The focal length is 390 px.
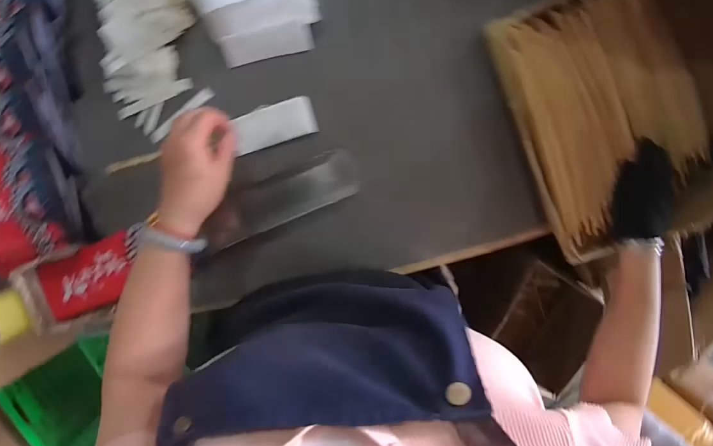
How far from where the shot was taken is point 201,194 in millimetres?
359

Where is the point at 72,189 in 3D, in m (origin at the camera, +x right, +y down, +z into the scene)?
(-0.366, -0.033, 0.410)

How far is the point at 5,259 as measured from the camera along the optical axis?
42.1cm

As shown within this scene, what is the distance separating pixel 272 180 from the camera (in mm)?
436

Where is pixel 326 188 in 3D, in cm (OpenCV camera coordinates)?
(-3.3, -3.8, 43.6)

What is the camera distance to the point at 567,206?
0.407 metres

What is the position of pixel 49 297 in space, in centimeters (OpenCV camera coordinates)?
(-42.8, 12.4, 42.5)

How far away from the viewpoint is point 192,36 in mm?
407

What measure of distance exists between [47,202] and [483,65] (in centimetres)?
56.9

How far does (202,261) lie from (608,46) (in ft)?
1.814

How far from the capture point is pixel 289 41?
15.54 inches

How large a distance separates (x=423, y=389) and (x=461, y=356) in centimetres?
3.7

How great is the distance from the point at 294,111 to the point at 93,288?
358 mm

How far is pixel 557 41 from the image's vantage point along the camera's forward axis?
369mm

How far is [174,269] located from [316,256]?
16.3cm

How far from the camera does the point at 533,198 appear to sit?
45.3cm

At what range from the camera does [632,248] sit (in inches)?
13.21
